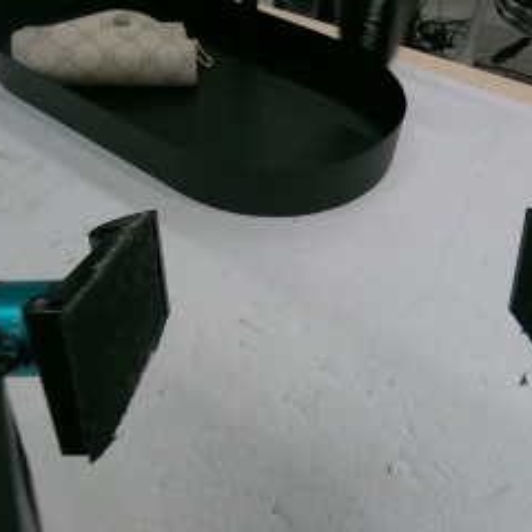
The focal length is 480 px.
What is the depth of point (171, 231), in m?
0.233
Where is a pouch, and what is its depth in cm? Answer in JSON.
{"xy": [103, 54], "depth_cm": 29.1}
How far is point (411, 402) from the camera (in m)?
0.183
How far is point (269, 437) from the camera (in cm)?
17.0
